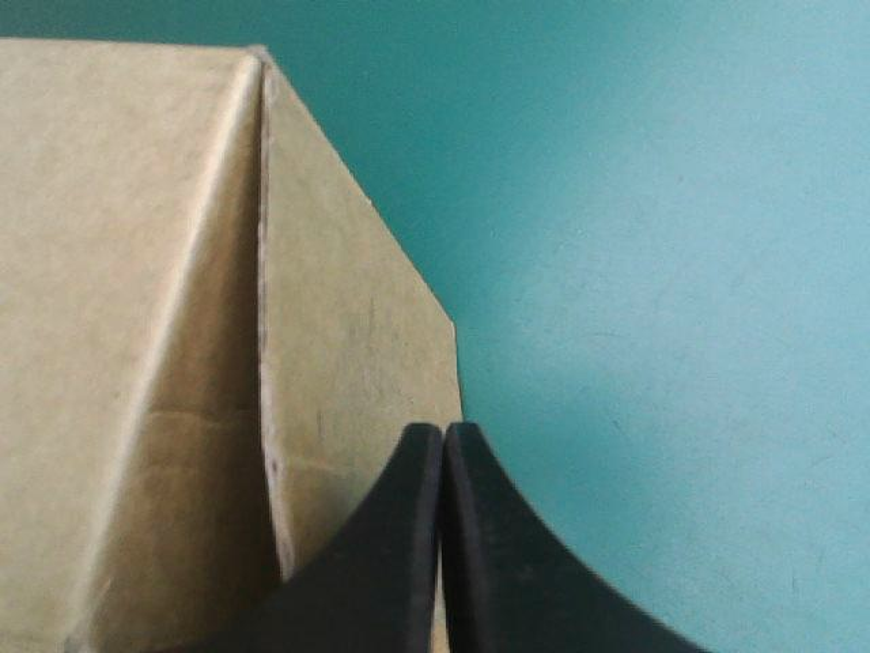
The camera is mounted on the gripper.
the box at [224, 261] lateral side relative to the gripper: Left.
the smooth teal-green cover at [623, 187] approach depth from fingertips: 16.6cm.
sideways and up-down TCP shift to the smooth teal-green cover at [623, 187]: 7.4cm to the right / 1.8cm up.
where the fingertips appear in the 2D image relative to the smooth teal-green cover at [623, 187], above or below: Below.
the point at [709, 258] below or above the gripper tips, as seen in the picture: Above.
